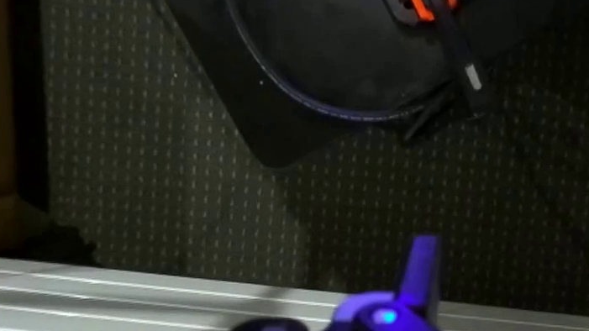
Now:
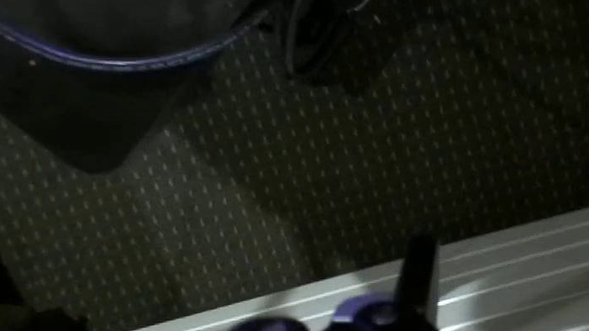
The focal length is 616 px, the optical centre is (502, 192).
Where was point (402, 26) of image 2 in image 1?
[465, 106]
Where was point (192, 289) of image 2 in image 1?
[198, 256]
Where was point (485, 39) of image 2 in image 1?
[528, 141]
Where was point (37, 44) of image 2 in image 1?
[271, 73]
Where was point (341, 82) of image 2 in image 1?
[397, 132]
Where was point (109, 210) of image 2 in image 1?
[159, 162]
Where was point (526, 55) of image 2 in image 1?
[557, 167]
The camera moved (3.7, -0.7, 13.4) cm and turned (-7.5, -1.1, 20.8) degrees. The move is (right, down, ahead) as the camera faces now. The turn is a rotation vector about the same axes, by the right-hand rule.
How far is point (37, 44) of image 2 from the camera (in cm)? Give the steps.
In image 1: (271, 73)
Lens distortion: small
Without the rotation = (271, 73) rotated by (7.5, 1.1, -20.8) degrees = (236, 81)
Shift in x = 236 - 37 = 199 px
Pixels from centre = 236 - 502 = -266 px
Depth = (focal length * move right - pixels from centre * move ahead) / shift = (616 * 3.7 - (-266) * 13.4) / 199 = (2279.2 - (-3564.4)) / 199 = 5843.6 / 199 = 29.4 cm
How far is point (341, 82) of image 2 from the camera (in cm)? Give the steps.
In image 1: (397, 132)
Lens distortion: small
Without the rotation = (397, 132) rotated by (7.5, 1.1, -20.8) degrees = (378, 91)
Shift in x = 378 - 341 = 37 px
Pixels from centre = 378 - 502 = -124 px
Depth = (focal length * move right - pixels from centre * move ahead) / shift = (616 * 3.7 - (-124) * 13.4) / 37 = (2279.2 - (-1661.6)) / 37 = 3940.8 / 37 = 106.5 cm
